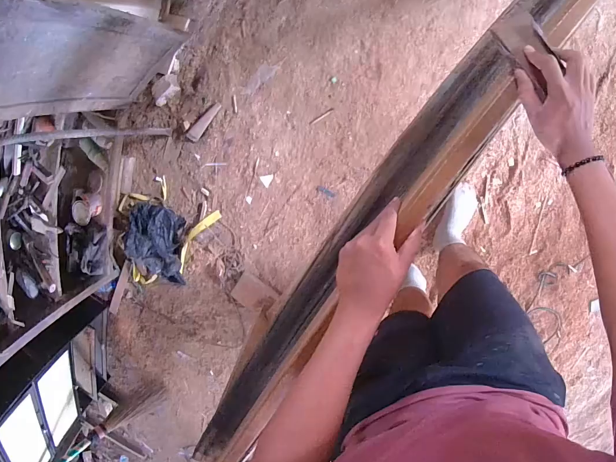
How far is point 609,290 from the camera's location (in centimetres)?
29.6

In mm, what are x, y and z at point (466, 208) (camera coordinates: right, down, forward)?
(540, -82, 1144)

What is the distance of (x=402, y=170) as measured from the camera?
515 millimetres

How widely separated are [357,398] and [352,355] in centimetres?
19.3

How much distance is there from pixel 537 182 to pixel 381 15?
2.729 feet

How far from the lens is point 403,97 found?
3.676 feet

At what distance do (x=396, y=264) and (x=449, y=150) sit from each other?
6.42 inches

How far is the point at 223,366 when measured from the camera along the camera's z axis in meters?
1.599

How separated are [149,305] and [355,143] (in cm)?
120.1

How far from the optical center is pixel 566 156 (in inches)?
13.71

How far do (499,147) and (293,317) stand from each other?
0.961 m

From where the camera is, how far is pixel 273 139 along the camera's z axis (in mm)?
1273

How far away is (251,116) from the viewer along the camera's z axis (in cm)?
125.6

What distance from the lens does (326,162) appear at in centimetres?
126.4

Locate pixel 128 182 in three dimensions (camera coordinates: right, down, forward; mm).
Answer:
(-789, -212, 1396)

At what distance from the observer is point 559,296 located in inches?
45.32

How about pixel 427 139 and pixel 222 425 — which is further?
pixel 222 425

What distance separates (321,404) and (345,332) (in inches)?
3.80

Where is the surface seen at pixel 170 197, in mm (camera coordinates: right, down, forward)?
(-585, -142, 1425)
